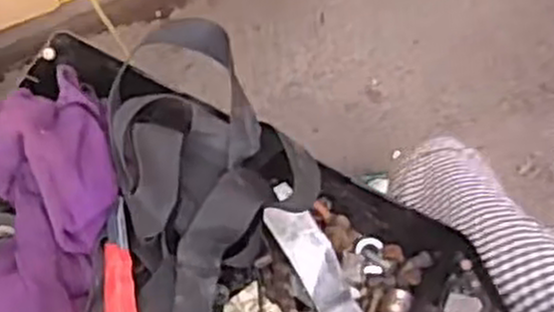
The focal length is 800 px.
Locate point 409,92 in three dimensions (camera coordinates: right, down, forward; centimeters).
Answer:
(21.6, -10.4, 134.9)

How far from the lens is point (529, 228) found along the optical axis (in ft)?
1.835

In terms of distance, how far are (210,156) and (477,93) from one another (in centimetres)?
92.6

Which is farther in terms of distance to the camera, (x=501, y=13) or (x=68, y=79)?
(x=501, y=13)

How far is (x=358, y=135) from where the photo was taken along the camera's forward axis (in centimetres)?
135.7

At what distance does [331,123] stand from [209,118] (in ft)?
2.929

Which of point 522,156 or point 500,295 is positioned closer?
point 500,295

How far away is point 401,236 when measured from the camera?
1.944 ft

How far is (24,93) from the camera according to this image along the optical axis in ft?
1.637

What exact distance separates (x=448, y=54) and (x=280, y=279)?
900 millimetres

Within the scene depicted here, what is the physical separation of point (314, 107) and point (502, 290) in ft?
2.827

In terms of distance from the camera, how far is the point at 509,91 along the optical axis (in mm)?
1328

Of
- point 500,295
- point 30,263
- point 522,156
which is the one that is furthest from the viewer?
point 522,156

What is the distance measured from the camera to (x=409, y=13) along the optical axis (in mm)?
1377

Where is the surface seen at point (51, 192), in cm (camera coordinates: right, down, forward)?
(-13.8, 2.2, 47.9)

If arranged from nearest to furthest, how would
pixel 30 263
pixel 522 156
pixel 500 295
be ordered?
pixel 30 263 → pixel 500 295 → pixel 522 156

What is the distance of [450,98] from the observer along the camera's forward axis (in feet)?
4.386

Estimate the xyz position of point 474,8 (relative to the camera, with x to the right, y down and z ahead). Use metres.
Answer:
(0.323, -0.241, 1.363)

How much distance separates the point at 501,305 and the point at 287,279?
14.3 centimetres

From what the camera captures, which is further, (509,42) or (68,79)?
(509,42)

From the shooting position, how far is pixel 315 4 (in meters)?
1.384

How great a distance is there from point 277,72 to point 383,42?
0.183 m

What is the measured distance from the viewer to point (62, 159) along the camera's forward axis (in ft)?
1.558
